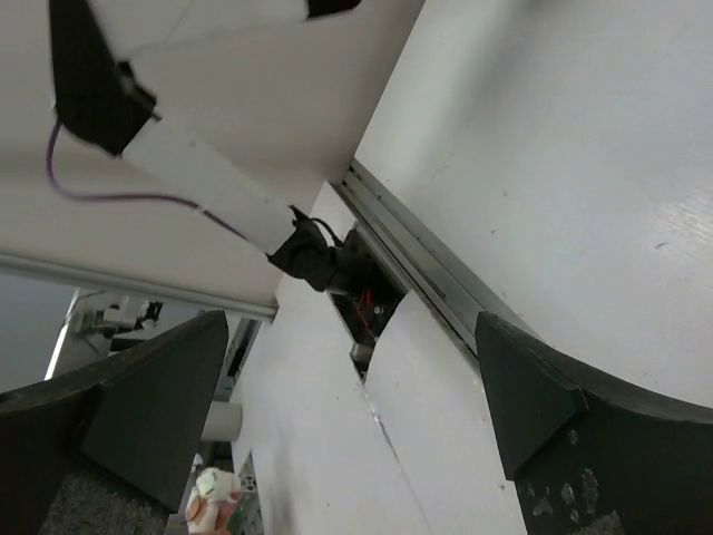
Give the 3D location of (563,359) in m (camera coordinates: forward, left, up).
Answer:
(0.098, -0.044, -0.021)

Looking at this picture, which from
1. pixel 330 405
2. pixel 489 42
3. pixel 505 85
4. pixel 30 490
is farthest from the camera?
pixel 330 405

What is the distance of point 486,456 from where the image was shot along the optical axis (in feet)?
1.224

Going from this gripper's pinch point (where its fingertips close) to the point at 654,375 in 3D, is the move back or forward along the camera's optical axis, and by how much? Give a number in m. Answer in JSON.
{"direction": "forward", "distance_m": 0.133}

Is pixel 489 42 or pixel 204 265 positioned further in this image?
pixel 204 265

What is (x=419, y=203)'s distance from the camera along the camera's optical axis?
1.871ft

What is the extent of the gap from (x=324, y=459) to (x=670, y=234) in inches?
20.04

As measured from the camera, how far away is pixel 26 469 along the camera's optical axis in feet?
0.204

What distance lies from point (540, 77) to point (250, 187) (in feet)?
1.068

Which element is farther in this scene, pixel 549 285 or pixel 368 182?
pixel 368 182

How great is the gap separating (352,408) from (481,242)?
0.288 meters

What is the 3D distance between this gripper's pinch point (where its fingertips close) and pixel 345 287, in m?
0.443

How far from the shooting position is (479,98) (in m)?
0.512

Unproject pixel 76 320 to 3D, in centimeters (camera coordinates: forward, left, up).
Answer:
(90.5, 60.7, -11.7)

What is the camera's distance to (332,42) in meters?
0.733

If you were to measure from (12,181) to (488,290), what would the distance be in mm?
701

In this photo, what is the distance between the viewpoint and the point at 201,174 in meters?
0.456

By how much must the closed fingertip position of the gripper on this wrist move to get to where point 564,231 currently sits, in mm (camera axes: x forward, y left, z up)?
(220, -174, 47)

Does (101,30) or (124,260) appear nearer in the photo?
(101,30)

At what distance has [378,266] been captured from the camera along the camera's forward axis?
1.978 ft

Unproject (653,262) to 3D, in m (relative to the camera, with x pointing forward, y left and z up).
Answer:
(0.300, -0.199, 0.001)

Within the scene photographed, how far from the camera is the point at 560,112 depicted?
15.84 inches

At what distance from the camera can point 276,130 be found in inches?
30.52

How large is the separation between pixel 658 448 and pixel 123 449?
9.2 centimetres

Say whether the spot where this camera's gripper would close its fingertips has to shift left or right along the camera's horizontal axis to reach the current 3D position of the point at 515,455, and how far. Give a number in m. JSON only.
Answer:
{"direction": "right", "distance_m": 0.043}

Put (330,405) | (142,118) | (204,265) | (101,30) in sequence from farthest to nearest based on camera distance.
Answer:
(204,265), (330,405), (142,118), (101,30)

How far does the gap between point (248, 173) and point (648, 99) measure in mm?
636
